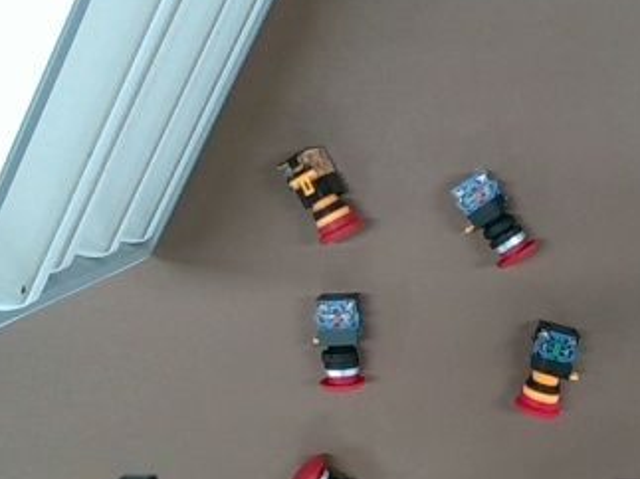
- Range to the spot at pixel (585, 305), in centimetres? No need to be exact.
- Approx. 62 centimetres.
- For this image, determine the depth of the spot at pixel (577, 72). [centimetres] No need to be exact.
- Approx. 59 centimetres.
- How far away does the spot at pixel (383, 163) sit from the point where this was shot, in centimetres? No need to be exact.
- Approx. 63 centimetres.
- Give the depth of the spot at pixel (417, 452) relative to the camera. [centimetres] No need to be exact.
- Approx. 66 centimetres.
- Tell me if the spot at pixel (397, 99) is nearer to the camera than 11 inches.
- No.
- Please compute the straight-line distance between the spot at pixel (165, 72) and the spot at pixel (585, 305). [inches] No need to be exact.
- Approx. 15 inches.
